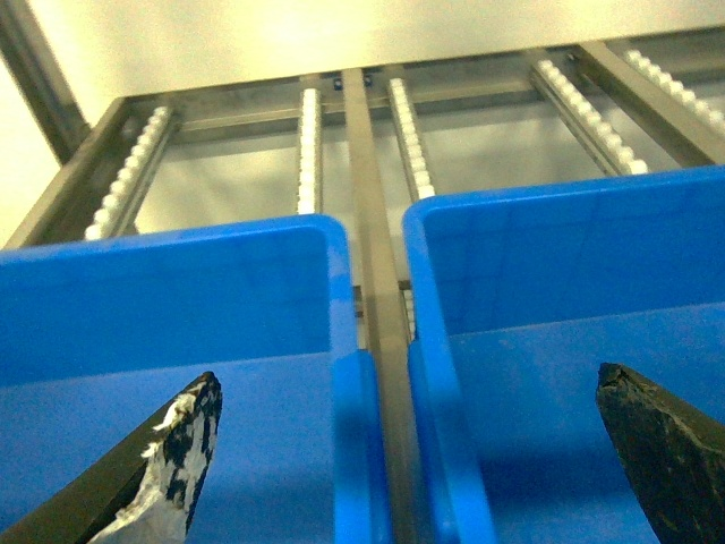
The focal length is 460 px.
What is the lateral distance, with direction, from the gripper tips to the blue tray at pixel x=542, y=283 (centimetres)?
13.6 cm to the right.
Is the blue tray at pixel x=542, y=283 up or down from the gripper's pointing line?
Down.
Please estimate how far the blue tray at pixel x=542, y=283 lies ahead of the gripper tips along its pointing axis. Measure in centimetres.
~26.6 cm.
